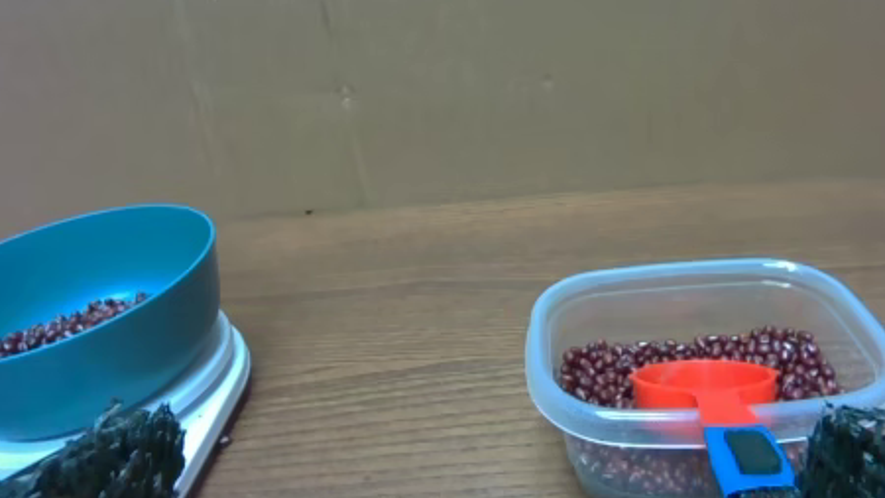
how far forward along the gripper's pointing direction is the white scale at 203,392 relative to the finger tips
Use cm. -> 22 centimeters or so.
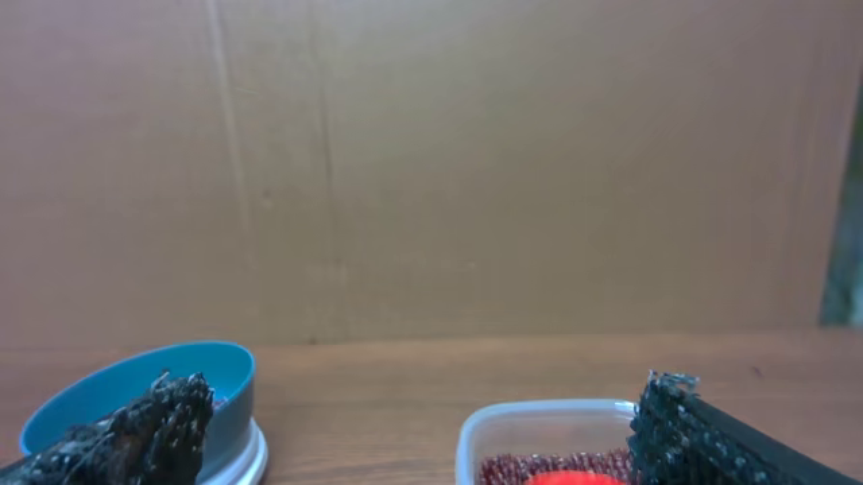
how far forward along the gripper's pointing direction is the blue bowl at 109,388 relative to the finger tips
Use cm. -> 24 centimeters or so.
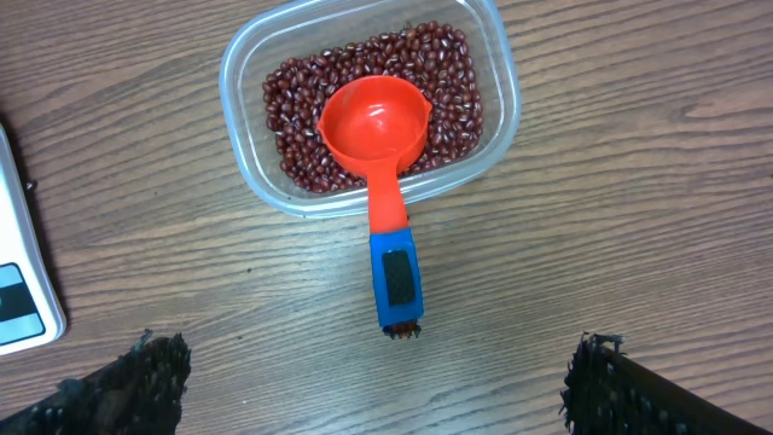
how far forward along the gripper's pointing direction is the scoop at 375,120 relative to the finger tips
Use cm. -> 19 centimeters or so.
